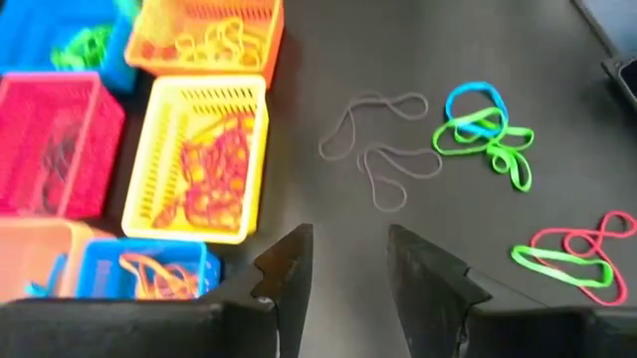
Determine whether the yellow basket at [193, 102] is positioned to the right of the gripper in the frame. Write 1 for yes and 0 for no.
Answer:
0
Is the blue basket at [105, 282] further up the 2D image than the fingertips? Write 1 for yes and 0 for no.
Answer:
0.
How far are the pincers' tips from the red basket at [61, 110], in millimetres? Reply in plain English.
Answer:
The red basket at [61, 110] lies roughly 434 mm from the fingertips.
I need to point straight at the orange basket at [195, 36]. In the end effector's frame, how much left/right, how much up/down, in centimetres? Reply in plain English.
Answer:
In the end effector's frame, pointing the fingers straight at the orange basket at [195, 36] calls for a shift of 16.4 cm left and 8.9 cm up.
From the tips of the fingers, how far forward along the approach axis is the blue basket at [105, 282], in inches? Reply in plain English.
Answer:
For the fingertips to be even with the blue basket at [105, 282], the arm must advance 5.7 in.
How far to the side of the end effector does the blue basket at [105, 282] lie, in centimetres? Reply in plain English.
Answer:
To line the gripper up with the blue basket at [105, 282], it needs to move 20.7 cm left.
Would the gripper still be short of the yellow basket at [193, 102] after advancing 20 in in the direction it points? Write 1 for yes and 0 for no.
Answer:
0
